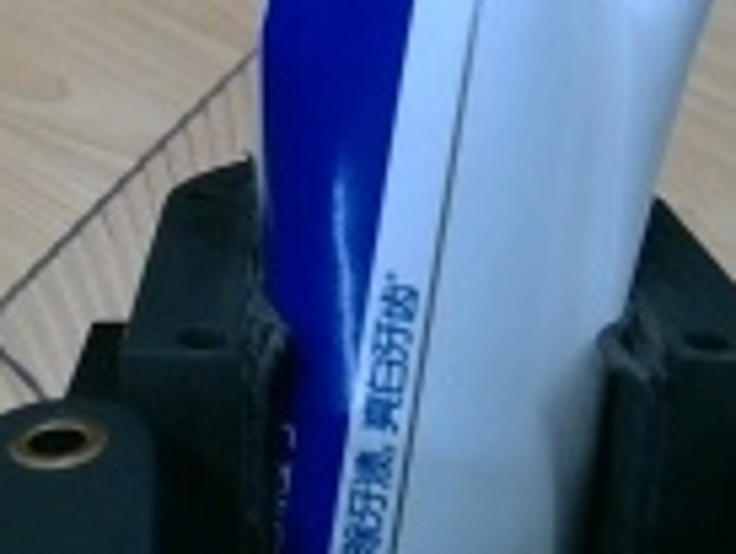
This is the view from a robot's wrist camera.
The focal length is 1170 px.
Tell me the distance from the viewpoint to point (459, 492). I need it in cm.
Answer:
8.0 centimeters
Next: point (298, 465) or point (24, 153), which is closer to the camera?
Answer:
point (298, 465)
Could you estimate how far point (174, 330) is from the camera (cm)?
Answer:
7.8 centimeters
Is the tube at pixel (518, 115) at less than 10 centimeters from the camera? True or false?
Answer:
true
